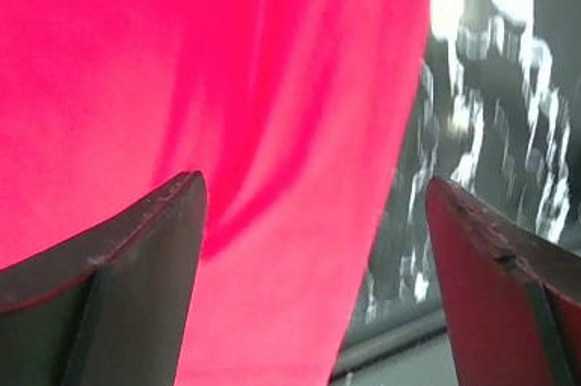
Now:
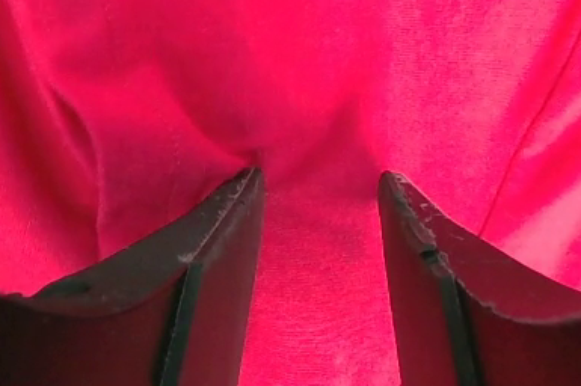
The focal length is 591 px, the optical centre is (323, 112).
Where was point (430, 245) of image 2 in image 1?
on the gripper
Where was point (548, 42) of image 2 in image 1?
out of view
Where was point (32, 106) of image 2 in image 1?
out of view
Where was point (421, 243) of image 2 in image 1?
on the gripper
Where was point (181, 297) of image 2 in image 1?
on the gripper
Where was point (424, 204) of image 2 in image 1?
on the gripper
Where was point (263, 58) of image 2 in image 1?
out of view
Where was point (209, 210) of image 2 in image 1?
on the gripper
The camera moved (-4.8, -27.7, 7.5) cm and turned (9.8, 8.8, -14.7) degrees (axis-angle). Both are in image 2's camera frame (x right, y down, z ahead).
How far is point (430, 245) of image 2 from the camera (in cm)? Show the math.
Same point in image 1: it moves with the camera, so can't triangulate
Estimated depth ≈ 9.6 cm
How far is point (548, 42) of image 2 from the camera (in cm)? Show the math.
Same point in image 1: out of view, so can't triangulate
Estimated depth ≈ 17.2 cm
